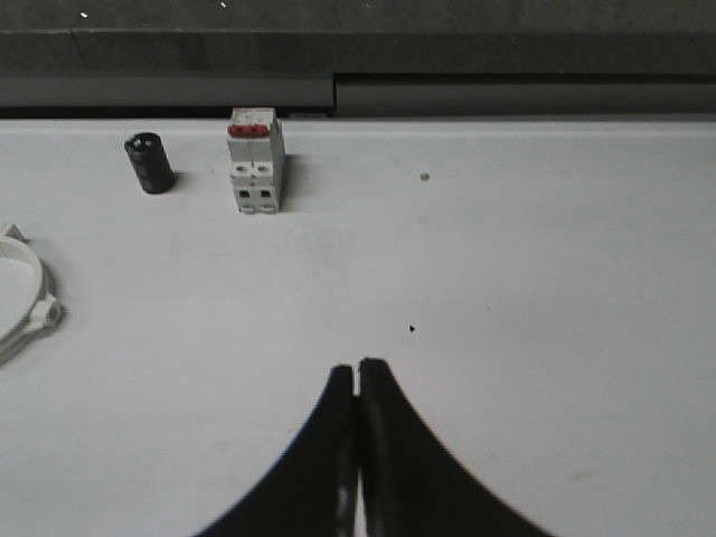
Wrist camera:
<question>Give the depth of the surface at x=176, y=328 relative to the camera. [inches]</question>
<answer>around 15.6 in</answer>
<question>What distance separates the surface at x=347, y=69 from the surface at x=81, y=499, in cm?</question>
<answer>around 39.4 cm</answer>
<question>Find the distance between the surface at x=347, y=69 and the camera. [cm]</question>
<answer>around 50.9 cm</answer>
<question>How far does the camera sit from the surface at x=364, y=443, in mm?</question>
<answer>around 92 mm</answer>
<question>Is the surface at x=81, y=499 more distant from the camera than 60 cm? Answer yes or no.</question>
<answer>no</answer>
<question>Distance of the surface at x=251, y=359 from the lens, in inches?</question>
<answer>around 14.9 in</answer>
